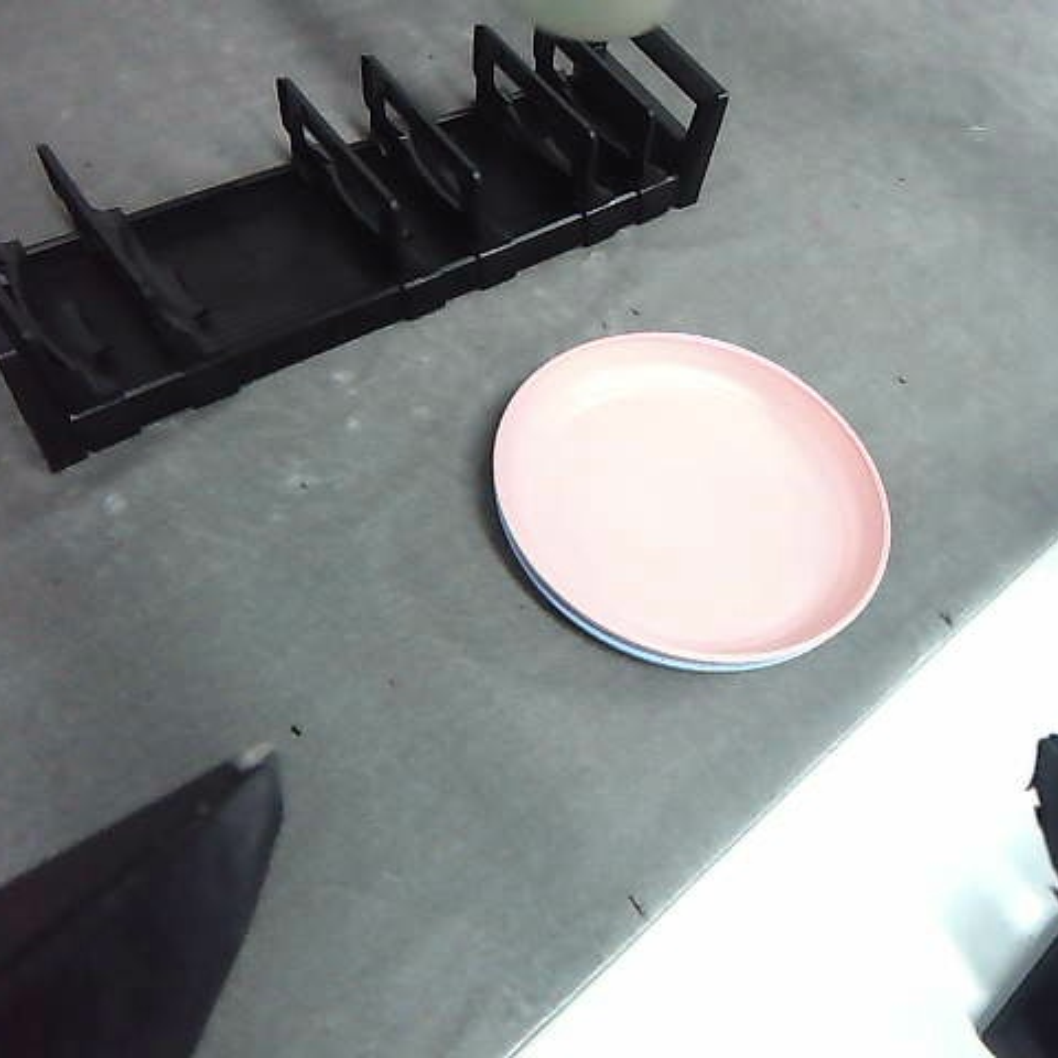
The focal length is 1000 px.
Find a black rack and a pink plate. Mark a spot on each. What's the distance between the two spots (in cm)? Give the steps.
Black rack: at (117, 325), depth ≈ 49.3 cm
Pink plate: at (684, 490), depth ≈ 52.1 cm
Difference in the image plane ≈ 29.0 cm
Depth difference = 52.1 - 49.3 = 2.8 cm
Distance = √(difference in the image plane² + depth difference²) = √(29.0² + 2.8²) = 29.1 cm
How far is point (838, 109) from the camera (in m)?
0.736
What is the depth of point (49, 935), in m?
0.082
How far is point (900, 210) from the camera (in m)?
0.692
